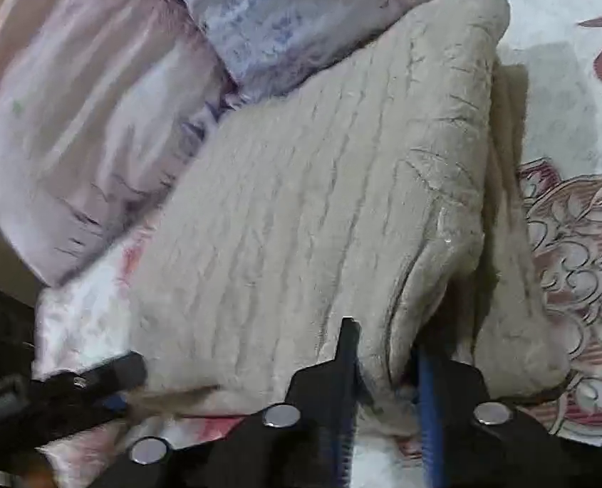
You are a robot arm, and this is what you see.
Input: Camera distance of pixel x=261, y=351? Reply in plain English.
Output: The range from the camera to pixel x=261, y=351 is 164 mm.
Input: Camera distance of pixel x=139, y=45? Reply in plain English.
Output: The range from the camera to pixel x=139, y=45 is 374 mm.
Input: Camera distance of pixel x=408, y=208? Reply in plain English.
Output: The range from the camera to pixel x=408, y=208 is 123 mm.
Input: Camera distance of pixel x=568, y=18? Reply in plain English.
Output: The range from the camera to pixel x=568, y=18 is 192 mm.
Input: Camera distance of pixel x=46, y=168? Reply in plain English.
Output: The range from the camera to pixel x=46, y=168 is 445 mm.
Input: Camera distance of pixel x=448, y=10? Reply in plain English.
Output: The range from the camera to pixel x=448, y=10 is 177 mm.
